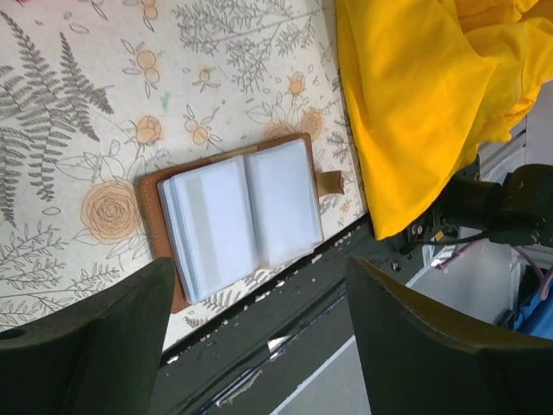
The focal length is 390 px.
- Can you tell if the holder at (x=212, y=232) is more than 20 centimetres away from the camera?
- Yes.
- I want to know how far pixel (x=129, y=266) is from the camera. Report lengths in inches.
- 10.1 inches.
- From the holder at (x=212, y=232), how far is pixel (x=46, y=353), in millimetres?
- 221 millimetres.
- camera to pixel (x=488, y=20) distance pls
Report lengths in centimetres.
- 38.9 centimetres.
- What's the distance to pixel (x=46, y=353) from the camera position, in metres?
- 0.061 metres.
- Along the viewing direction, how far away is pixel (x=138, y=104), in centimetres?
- 24.4 centimetres.
